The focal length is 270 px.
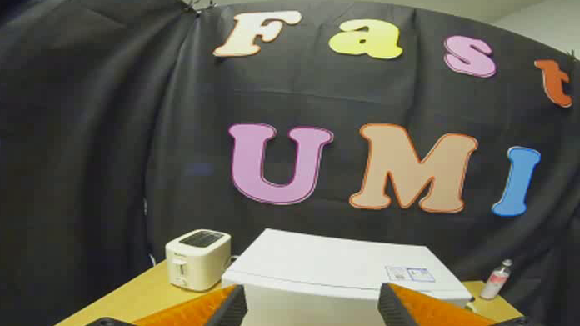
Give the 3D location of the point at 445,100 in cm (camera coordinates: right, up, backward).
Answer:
(46.7, 23.0, -69.7)

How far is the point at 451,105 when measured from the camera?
2.267 feet

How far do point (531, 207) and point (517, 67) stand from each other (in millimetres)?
520

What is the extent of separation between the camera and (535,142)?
0.557m

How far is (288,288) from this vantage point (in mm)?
335

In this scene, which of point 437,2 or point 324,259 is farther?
point 437,2

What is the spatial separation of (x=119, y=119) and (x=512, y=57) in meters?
1.251

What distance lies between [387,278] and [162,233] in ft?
2.435

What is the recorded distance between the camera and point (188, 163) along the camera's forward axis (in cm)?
81.2

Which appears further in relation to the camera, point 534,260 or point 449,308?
point 534,260

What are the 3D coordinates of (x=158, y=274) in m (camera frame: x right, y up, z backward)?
(-0.399, -0.360, -0.655)

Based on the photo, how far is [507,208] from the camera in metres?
0.595

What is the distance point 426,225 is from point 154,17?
1.149 m

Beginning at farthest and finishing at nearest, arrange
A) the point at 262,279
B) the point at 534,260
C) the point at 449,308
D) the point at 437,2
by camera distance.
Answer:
1. the point at 437,2
2. the point at 534,260
3. the point at 262,279
4. the point at 449,308

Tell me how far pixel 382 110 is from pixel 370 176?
0.721 ft

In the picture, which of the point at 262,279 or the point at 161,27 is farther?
the point at 161,27

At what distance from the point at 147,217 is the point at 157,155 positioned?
24.3 cm

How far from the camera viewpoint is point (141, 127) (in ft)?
2.475

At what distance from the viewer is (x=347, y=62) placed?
0.748 meters

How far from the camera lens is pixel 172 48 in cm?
82.1

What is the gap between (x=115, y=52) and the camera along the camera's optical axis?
1.905 ft

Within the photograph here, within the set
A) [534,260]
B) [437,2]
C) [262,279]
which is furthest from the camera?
[437,2]

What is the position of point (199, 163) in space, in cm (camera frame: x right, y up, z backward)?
(-28.7, 0.1, -81.1)
